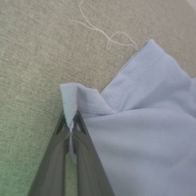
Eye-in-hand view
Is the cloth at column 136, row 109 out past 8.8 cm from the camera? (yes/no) yes
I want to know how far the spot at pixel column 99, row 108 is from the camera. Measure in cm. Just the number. 11.1
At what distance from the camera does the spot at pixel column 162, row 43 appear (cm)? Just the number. 17.4
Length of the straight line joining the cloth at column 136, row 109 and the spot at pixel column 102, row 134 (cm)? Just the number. 4.3
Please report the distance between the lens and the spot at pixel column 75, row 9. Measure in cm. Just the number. 10.9
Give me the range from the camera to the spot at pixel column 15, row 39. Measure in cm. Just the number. 8.1
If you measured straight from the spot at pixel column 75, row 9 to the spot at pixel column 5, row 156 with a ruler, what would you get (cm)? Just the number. 12.4
